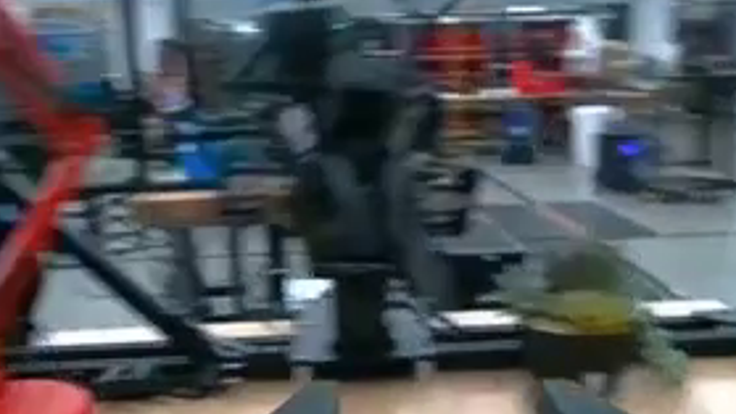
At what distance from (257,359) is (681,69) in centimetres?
437.0

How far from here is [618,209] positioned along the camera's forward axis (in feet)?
15.654

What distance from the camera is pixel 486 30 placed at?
15.225ft

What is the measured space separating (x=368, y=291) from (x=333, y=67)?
201 millimetres

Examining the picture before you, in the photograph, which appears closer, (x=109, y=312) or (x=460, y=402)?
(x=460, y=402)

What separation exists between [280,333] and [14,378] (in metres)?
0.245

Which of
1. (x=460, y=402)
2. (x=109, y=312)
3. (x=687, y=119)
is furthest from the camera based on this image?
(x=687, y=119)

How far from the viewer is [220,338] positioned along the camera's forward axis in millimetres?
810

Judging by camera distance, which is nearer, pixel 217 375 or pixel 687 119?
pixel 217 375

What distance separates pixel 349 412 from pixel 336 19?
30.8 centimetres

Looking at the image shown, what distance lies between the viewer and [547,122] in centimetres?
473.2

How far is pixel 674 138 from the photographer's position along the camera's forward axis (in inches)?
185.90

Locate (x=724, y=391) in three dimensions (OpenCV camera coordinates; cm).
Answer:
(28.9, 15.0, 67.8)

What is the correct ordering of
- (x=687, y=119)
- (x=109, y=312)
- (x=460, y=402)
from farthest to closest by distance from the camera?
(x=687, y=119) → (x=109, y=312) → (x=460, y=402)

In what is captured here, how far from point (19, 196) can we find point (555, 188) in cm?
425.8

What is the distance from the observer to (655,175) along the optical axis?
475.9 cm

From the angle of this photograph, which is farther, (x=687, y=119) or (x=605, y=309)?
(x=687, y=119)

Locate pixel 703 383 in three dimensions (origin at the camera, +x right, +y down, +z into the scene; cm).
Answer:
(28.0, 14.8, 69.8)

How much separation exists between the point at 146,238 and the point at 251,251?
0.433 metres

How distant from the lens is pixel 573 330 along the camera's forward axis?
2.229 feet

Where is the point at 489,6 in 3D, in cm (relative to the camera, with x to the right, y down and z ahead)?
(64.2, -105.0, 461.6)

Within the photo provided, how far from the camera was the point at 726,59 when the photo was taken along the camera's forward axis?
4.623 m

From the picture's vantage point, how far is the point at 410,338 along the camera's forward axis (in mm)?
780
